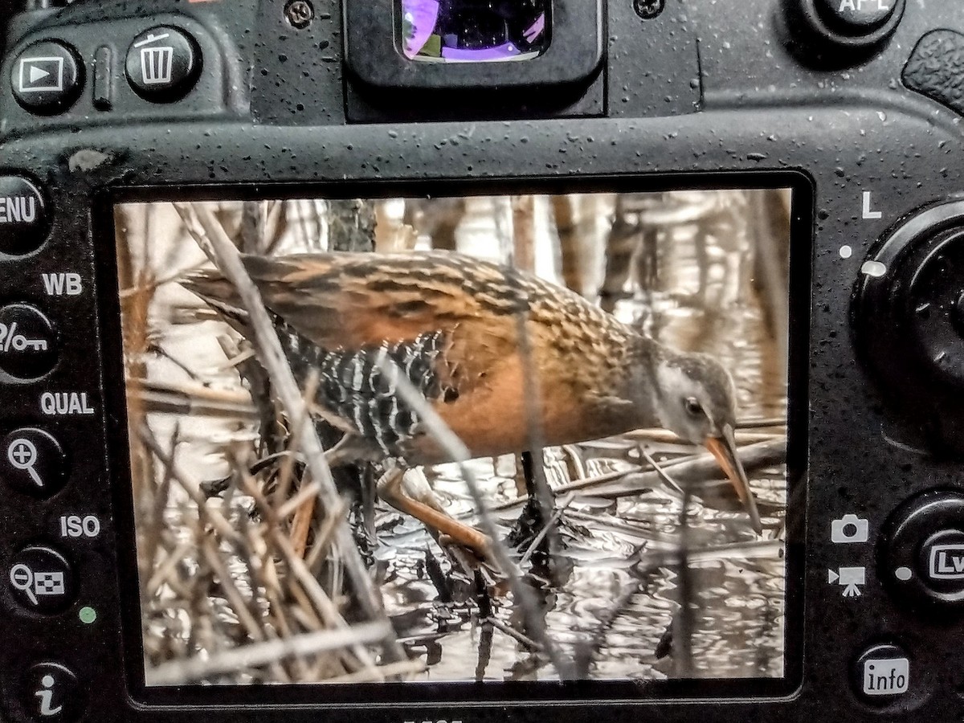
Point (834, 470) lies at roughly 12 cm from the camera.
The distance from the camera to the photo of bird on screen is 12 cm.
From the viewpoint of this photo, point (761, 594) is 12 cm away.
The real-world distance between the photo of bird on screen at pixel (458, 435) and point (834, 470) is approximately 4 cm.
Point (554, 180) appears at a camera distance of 12 cm.
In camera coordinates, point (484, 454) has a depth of 12 cm.
